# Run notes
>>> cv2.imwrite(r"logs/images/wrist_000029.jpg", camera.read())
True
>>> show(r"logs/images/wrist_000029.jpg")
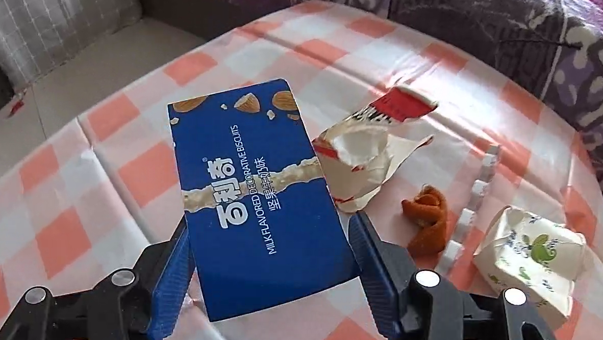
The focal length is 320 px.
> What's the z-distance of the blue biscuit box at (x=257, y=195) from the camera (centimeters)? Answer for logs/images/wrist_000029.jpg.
11.1 centimeters
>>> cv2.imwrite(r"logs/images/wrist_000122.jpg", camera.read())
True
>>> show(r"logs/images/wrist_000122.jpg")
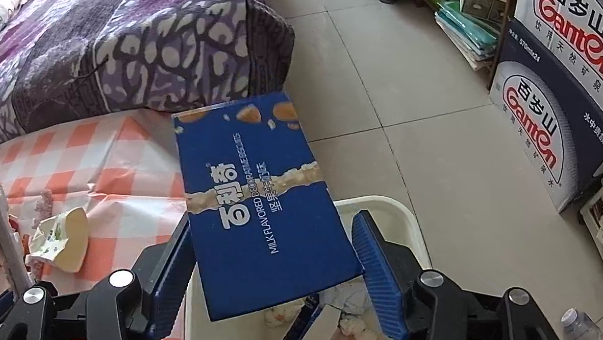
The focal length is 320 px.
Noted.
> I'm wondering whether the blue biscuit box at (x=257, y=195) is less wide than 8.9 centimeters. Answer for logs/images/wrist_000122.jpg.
yes
